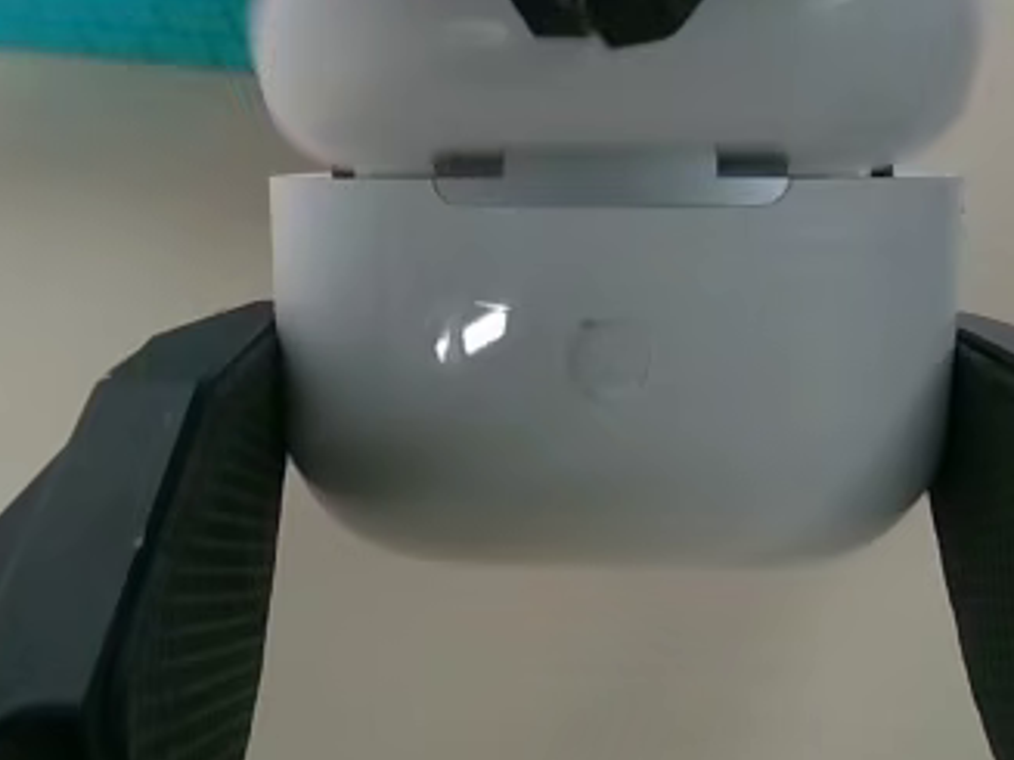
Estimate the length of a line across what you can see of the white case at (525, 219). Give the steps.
Real span: about 4.9 cm
Edge pixels: (273, 218), (955, 223)
Span in pixels = sqrt((955 - 273)^2 + (223 - 218)^2) = 682 px
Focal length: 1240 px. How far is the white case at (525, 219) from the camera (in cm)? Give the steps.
Depth = focal length * real span / span in pixels = 1240 * 4.9 / 682 = 8.9 cm
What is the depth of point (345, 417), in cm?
9.0
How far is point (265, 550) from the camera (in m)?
0.088
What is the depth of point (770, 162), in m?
0.085
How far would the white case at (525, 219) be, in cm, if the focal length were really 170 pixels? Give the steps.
Depth = focal length * real span / span in pixels = 170 * 4.9 / 682 = 1.2 cm
